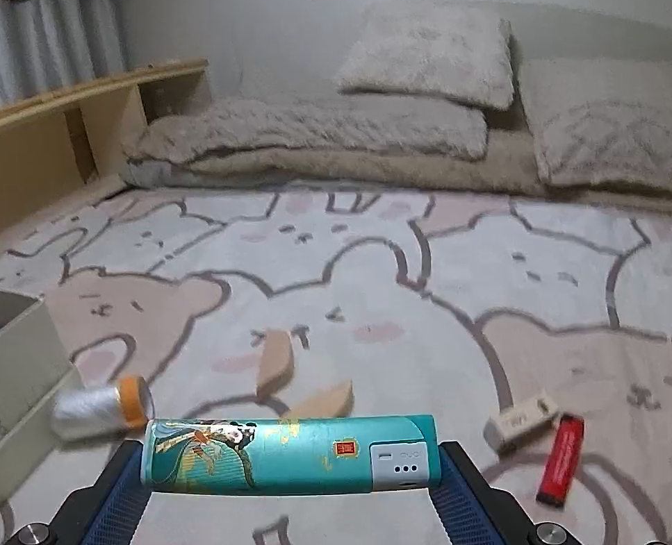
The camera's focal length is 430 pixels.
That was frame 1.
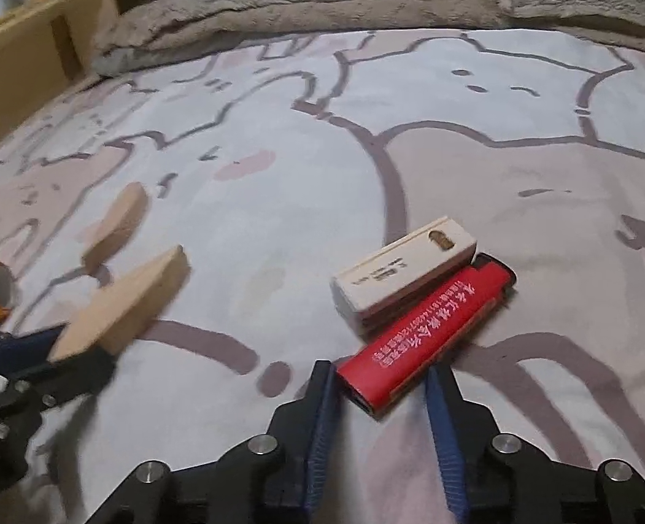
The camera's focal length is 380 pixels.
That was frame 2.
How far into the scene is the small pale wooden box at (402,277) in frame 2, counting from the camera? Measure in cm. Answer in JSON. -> {"value_cm": 12.9}
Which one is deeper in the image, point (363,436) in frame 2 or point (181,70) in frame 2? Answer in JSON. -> {"value": "point (181,70) in frame 2"}
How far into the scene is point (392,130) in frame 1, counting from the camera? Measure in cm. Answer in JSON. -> {"value_cm": 79.4}
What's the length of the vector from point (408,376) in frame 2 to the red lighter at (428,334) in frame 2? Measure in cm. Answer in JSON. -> {"value_cm": 1.6}
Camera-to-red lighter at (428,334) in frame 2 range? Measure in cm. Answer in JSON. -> {"value_cm": 11.8}
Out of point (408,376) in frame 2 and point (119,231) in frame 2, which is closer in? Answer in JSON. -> {"value": "point (408,376) in frame 2"}
